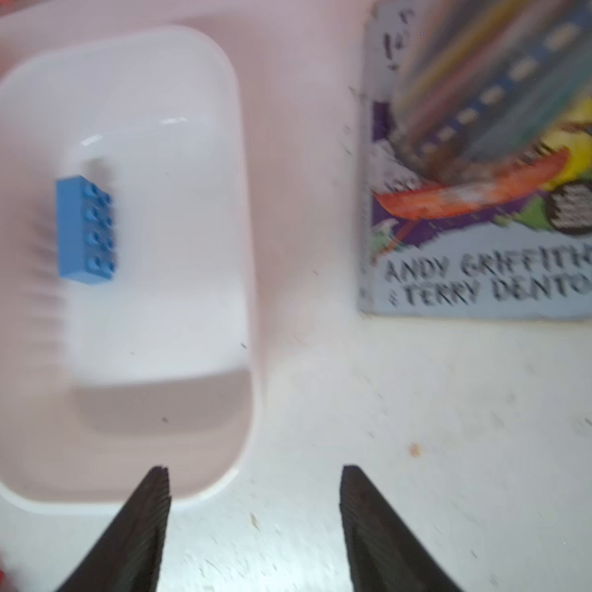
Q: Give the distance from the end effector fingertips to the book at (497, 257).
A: 0.182 m.
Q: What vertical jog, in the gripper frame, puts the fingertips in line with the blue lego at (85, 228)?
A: Up by 0.025 m.
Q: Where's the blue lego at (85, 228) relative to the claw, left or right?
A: Left.
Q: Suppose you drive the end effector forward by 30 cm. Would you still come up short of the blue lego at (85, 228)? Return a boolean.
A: False
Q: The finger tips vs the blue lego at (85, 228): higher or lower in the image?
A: Lower.
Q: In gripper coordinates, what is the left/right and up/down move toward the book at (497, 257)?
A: Right by 0.142 m, then up by 0.021 m.
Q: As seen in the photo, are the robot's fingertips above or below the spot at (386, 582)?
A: Above.
